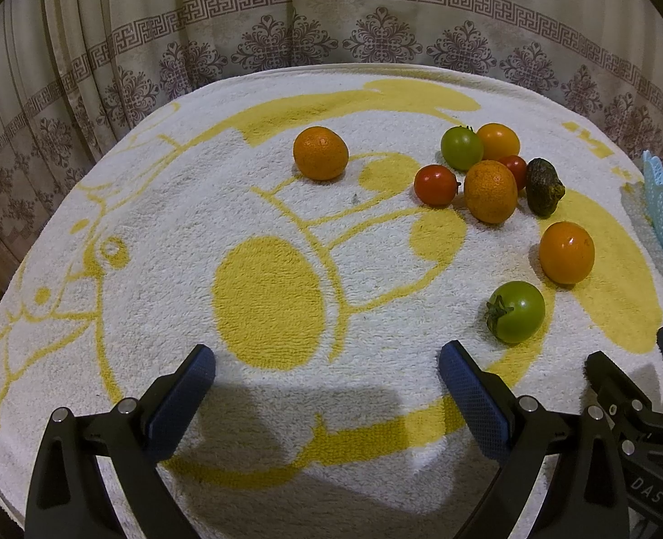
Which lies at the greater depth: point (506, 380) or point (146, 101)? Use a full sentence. Of point (506, 380) and point (146, 101), the more remote from the camera is point (146, 101).
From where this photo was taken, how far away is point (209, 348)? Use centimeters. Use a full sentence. From the viewpoint of this photo, point (209, 348) is 10.6 centimetres away.
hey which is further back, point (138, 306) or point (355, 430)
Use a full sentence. Given point (138, 306) and point (355, 430), the farther one from the lens is point (138, 306).
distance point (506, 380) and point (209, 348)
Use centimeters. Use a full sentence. A string stretched from point (506, 380) to point (209, 348) would measure 13.0 centimetres.
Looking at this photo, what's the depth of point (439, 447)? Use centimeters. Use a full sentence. Relative to the camera, point (439, 447) sits at a depth of 8.6 centimetres.
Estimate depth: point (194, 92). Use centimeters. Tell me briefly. The photo places point (194, 92) at a depth of 33.2 centimetres.
